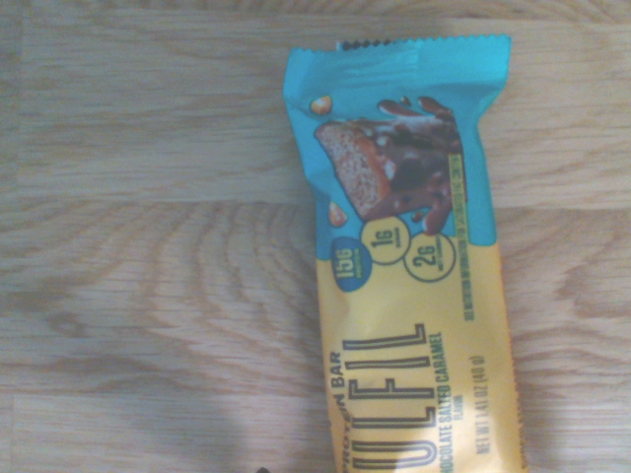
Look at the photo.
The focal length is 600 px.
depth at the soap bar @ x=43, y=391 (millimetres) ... Not in frame.
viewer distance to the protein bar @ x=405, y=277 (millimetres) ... 150
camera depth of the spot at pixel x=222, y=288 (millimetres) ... 164
